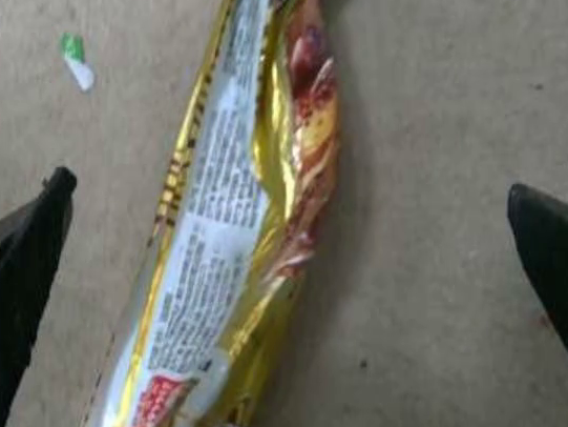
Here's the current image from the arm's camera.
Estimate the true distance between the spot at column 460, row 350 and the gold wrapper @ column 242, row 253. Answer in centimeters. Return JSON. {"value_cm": 7.1}
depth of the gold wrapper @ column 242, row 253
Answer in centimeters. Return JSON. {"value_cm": 16.9}
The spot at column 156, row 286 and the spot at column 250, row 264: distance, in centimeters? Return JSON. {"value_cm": 3.1}
